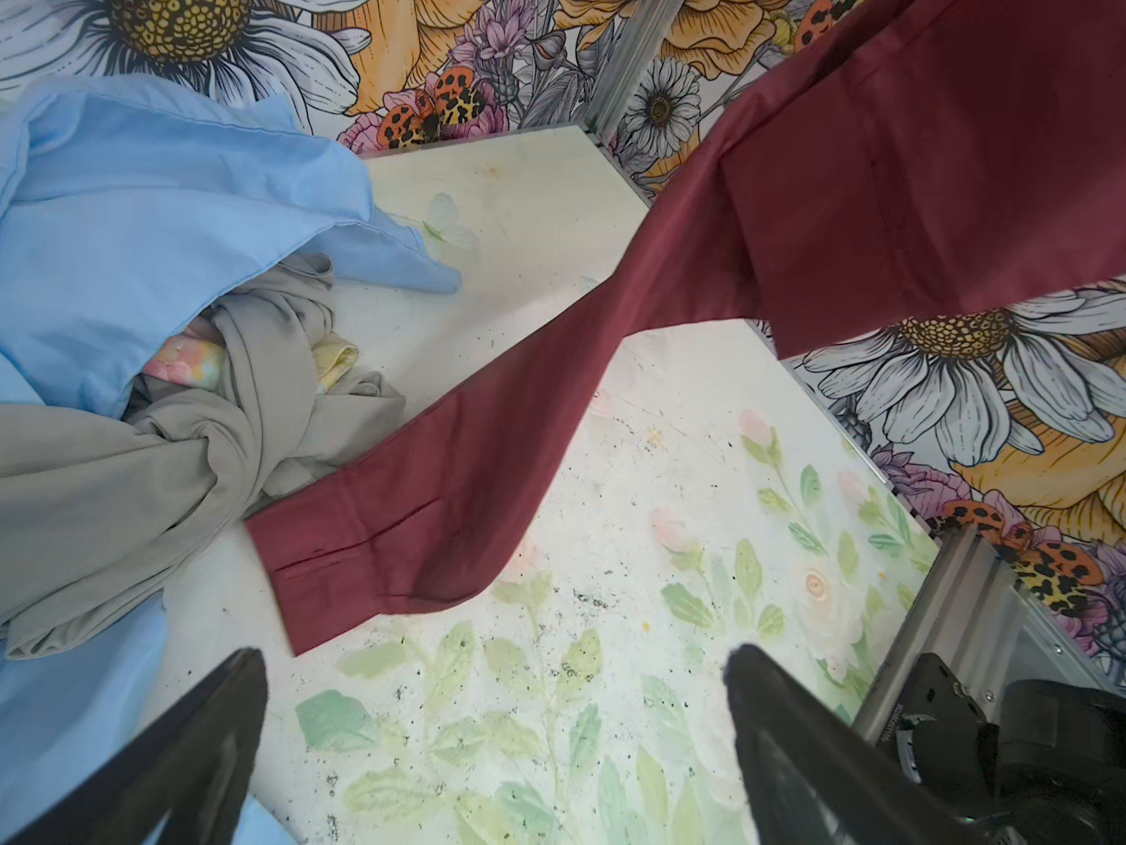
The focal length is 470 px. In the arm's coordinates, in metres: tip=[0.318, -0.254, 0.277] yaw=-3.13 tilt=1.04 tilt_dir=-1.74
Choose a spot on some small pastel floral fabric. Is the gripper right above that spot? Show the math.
Small pastel floral fabric: at (184, 361)
Going straight down, the gripper lands at: (377, 711)
Error right in the image ≈ -0.150 m
Error up in the image ≈ 0.181 m
Image right, in the arm's axes = (cos(yaw), sin(yaw)) = (cos(-3.13), sin(-3.13)) = (-1.000, -0.012)
Image up, in the arm's axes = (-sin(yaw), cos(yaw)) = (0.012, -1.000)
Move = error right × image right + error up × image up = -0.150 × (-1.000, -0.012) + 0.181 × (0.012, -1.000) = (0.152, -0.179) m
Target = tip + move = (0.318, -0.254) + (0.152, -0.179) = (0.470, -0.433) m
Length of the move = √(0.152² + (-0.179)²) = 0.235 m
Lined up (within 0.02 m)? 0.235 ≥ 0.02, so no
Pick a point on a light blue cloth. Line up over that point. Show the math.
Light blue cloth: at (133, 219)
Going straight down, the gripper lands at: (377, 711)
Error right in the image ≈ -0.180 m
Error up in the image ≈ 0.232 m
Image right, in the arm's axes = (cos(yaw), sin(yaw)) = (cos(-3.13), sin(-3.13)) = (-1.000, -0.012)
Image up, in the arm's axes = (-sin(yaw), cos(yaw)) = (0.012, -1.000)
Move = error right × image right + error up × image up = -0.180 × (-1.000, -0.012) + 0.232 × (0.012, -1.000) = (0.183, -0.230) m
Target = tip + move = (0.318, -0.254) + (0.183, -0.230) = (0.501, -0.484) m
Length of the move = √(0.183² + (-0.230)²) = 0.294 m
Lined up before the move (within 0.02 m)? 0.294 ≥ 0.02, so no
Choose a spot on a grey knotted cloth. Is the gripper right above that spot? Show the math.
Grey knotted cloth: at (59, 497)
Going straight down, the gripper lands at: (377, 711)
Error right in the image ≈ -0.171 m
Error up in the image ≈ 0.084 m
Image right, in the arm's axes = (cos(yaw), sin(yaw)) = (cos(-3.13), sin(-3.13)) = (-1.000, -0.012)
Image up, in the arm's axes = (-sin(yaw), cos(yaw)) = (0.012, -1.000)
Move = error right × image right + error up × image up = -0.171 × (-1.000, -0.012) + 0.084 × (0.012, -1.000) = (0.172, -0.082) m
Target = tip + move = (0.318, -0.254) + (0.172, -0.082) = (0.490, -0.336) m
Length of the move = √(0.172² + (-0.082)²) = 0.191 m
Lined up (within 0.02 m)? 0.191 ≥ 0.02, so no
